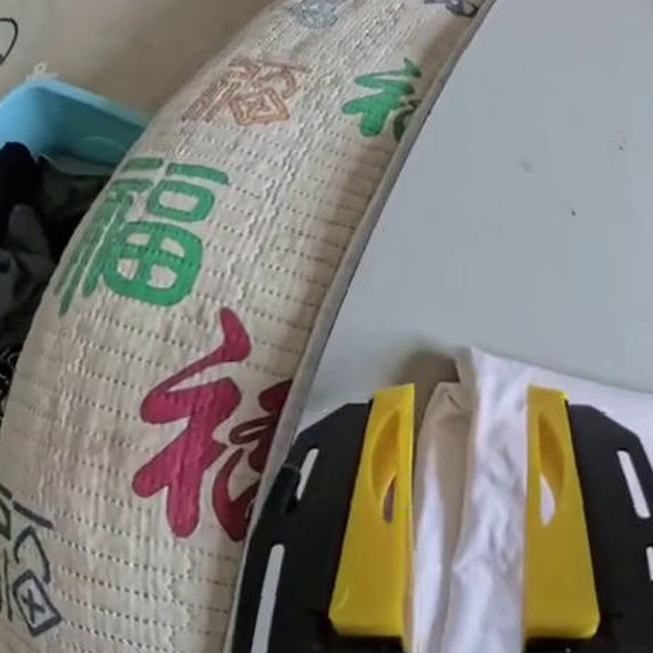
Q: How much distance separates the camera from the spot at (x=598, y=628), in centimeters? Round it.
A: Roughly 4 cm.
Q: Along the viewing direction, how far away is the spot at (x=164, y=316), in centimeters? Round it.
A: Roughly 22 cm.
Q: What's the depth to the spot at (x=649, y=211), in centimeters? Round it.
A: Roughly 30 cm.
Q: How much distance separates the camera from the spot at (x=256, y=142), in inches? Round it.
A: Roughly 10 in.
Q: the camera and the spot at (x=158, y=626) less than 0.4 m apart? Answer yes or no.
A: Yes.
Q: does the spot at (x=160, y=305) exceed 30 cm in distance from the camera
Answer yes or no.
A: No.
